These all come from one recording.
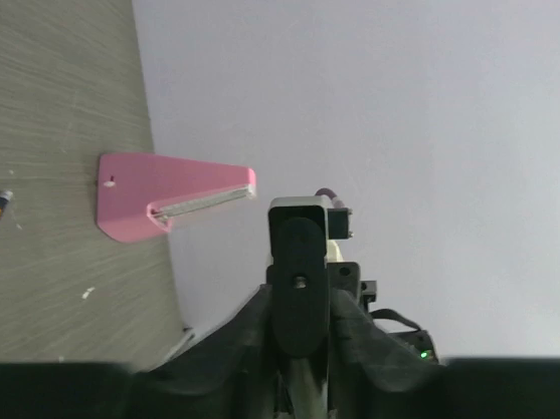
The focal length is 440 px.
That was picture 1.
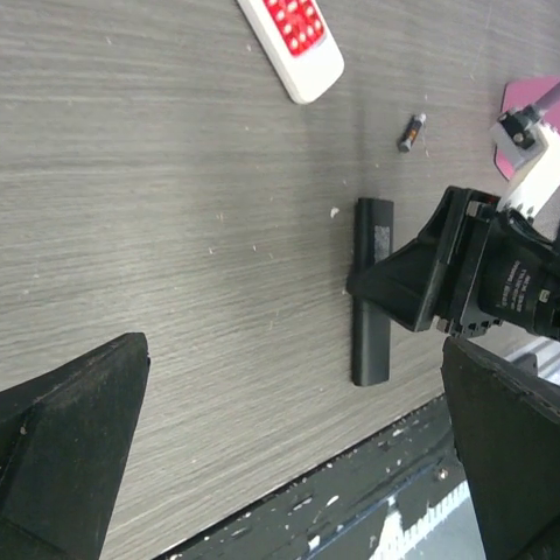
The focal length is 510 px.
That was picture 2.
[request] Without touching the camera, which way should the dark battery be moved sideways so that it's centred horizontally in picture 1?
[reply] right
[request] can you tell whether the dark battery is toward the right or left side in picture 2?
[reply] right
